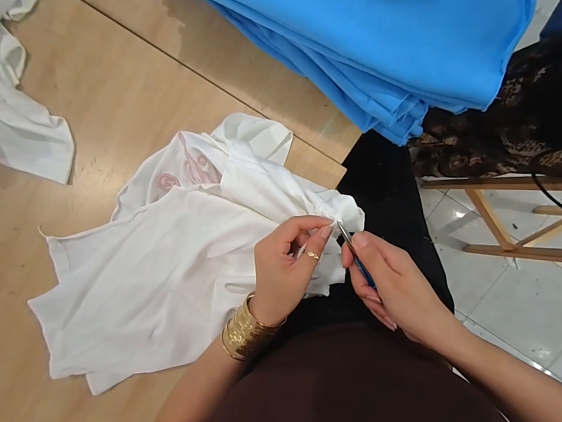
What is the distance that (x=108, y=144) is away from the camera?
0.425m

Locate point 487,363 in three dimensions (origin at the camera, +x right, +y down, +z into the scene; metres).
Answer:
(0.173, 0.128, 0.210)

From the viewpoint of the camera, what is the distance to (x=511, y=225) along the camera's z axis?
1.073 meters

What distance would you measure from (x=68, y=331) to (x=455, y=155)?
1.067 m

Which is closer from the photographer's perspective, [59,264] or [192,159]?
[192,159]

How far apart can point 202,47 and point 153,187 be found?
0.233m

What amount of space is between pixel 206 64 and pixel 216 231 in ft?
0.868

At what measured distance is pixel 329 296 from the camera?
380mm

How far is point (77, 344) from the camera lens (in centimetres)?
43.1

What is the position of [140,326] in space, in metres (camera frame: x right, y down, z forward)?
(-0.233, 0.191, 0.414)

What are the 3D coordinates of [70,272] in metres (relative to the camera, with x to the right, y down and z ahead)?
(-0.373, 0.109, 0.444)

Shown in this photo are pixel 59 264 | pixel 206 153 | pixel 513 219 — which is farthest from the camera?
pixel 513 219

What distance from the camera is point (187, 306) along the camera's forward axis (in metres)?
0.402

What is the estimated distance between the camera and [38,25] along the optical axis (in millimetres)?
418

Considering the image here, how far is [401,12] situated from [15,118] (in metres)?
0.554

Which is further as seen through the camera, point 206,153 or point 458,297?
point 458,297

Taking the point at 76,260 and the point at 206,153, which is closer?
the point at 206,153

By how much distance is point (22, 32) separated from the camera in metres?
0.420

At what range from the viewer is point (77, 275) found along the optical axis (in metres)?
0.445

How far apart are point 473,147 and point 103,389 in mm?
867

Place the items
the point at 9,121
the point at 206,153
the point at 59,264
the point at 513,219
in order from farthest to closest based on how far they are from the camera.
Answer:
the point at 513,219 → the point at 59,264 → the point at 9,121 → the point at 206,153

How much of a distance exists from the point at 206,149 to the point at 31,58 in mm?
378

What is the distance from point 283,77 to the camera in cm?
37.9
